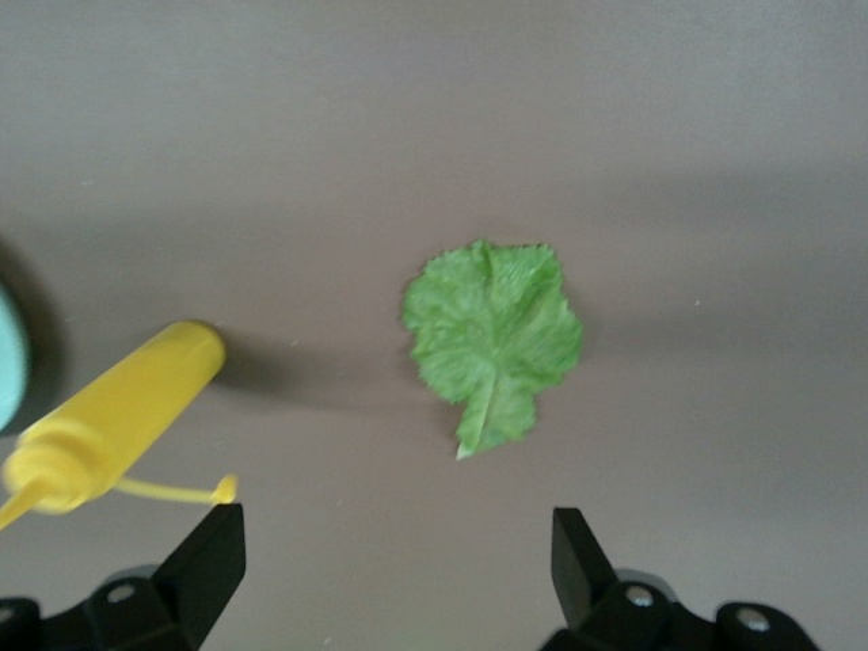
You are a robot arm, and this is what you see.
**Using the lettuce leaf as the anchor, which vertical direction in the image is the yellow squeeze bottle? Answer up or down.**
down

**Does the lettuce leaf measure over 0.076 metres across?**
yes

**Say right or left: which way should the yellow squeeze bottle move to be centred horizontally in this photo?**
right

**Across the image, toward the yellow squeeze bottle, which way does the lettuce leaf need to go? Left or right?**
left

